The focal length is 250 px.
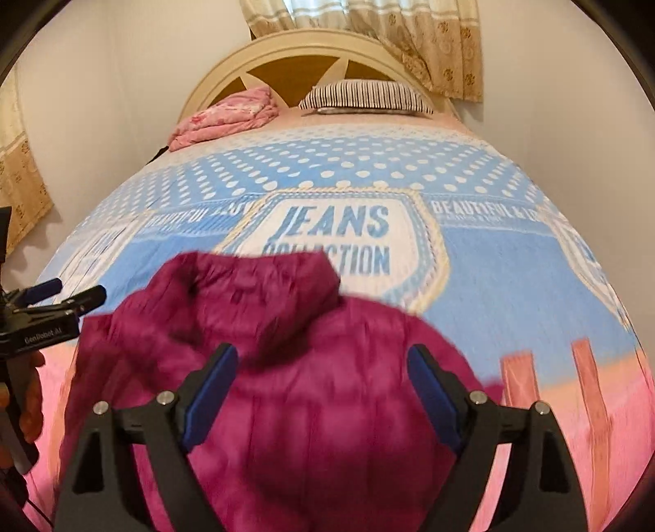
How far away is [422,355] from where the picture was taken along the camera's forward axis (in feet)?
0.318

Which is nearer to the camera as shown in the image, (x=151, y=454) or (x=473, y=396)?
(x=151, y=454)

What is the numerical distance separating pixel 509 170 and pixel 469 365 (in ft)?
2.127

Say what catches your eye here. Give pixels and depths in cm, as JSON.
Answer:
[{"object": "jacket", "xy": [287, 311], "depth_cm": 19.0}]

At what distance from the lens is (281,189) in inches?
18.48

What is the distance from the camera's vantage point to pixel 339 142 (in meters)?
0.665

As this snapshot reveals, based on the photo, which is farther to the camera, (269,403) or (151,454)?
(269,403)

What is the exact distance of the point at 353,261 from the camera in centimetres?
31.5

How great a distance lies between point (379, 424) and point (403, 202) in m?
0.356

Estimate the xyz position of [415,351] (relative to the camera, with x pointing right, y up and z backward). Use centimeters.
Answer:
(4.2, -3.2, -10.3)

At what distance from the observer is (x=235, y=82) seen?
1.151 metres

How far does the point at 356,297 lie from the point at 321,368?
0.078m

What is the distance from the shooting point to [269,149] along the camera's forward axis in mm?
694

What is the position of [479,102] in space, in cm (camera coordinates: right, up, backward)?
(101.1, 112.1, -105.2)

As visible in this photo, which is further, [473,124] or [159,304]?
[473,124]

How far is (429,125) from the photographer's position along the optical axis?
0.811m

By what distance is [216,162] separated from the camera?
681mm

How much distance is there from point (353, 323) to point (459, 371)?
0.106m
